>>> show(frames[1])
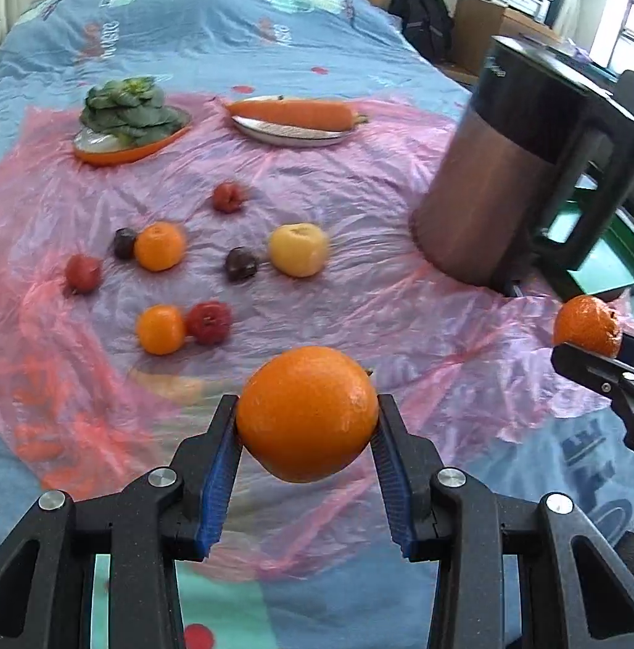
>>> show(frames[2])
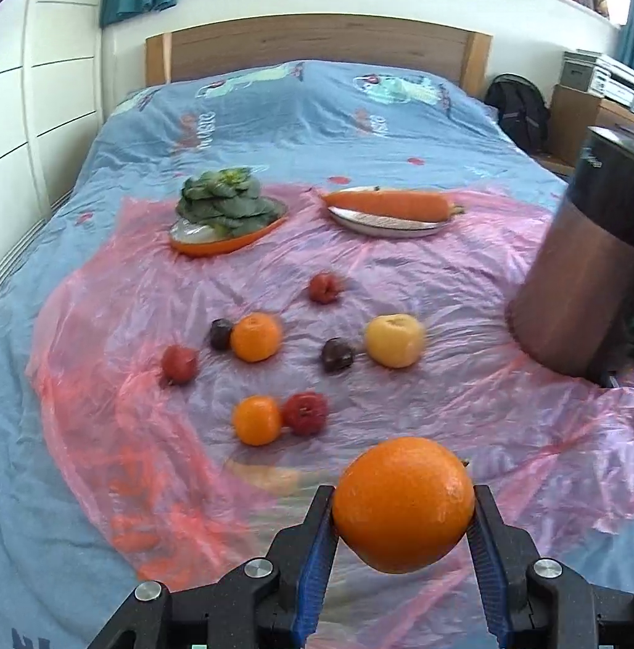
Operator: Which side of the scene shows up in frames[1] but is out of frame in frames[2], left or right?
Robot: right
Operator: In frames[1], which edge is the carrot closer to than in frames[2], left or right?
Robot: left
